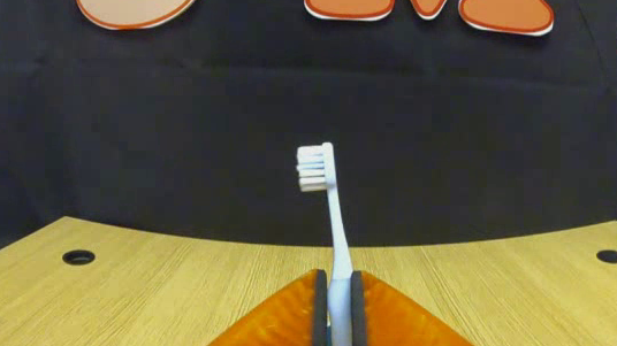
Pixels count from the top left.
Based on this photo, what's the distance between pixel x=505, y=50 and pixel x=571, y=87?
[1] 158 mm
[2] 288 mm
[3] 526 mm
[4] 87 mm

1

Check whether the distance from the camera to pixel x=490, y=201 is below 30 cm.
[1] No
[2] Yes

1

